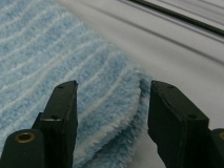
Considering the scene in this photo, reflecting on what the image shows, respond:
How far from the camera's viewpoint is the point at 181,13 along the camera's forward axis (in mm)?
200

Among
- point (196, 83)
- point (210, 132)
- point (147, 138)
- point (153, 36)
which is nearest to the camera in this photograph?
point (210, 132)

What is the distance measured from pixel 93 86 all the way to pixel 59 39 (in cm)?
5.5

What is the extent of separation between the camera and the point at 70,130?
77 millimetres

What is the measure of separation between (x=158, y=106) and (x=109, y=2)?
0.15 m

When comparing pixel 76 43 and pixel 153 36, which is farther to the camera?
pixel 153 36

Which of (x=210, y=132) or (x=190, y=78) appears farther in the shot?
(x=190, y=78)

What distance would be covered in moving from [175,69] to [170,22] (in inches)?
1.90

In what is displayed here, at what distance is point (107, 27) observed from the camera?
0.19m

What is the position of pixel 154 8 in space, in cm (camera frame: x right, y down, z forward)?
(3.6, -6.6, 20.3)

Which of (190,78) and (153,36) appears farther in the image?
(153,36)

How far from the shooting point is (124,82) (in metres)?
0.13

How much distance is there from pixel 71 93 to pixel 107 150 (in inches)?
1.67

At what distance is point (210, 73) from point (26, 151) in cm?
14.4

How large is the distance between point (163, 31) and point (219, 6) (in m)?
0.06

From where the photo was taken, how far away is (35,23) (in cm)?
17.7

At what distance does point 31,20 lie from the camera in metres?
0.18

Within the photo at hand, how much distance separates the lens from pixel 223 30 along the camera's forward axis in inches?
7.18

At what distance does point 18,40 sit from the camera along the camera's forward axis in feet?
0.57

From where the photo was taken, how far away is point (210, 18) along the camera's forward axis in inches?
7.72

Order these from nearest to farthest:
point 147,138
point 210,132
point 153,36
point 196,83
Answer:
point 210,132 → point 147,138 → point 196,83 → point 153,36

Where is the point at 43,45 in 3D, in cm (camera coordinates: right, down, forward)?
(-5.2, -2.9, 16.9)

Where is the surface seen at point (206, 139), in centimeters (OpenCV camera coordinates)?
(2.9, 1.7, 7.2)
